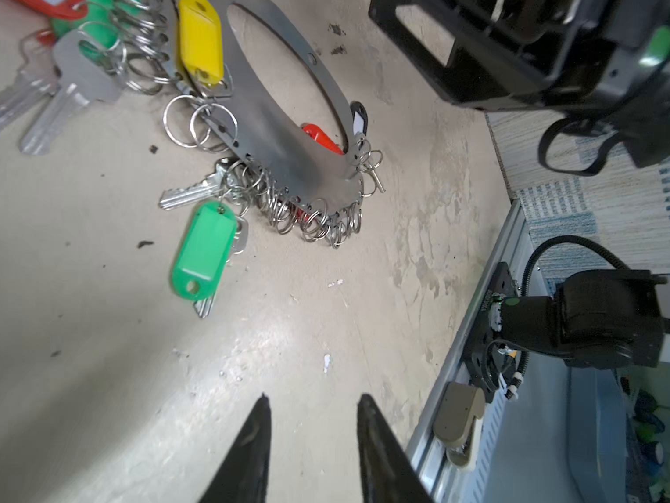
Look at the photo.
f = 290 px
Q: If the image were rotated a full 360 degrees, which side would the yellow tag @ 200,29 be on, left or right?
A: left
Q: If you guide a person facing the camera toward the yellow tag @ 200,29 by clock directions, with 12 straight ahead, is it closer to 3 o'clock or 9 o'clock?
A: 3 o'clock
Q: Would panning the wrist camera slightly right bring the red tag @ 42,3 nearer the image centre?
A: no
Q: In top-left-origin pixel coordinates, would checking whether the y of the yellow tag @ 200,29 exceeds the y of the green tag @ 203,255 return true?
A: no
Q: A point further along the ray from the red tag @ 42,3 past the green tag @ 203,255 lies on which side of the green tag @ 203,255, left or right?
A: right
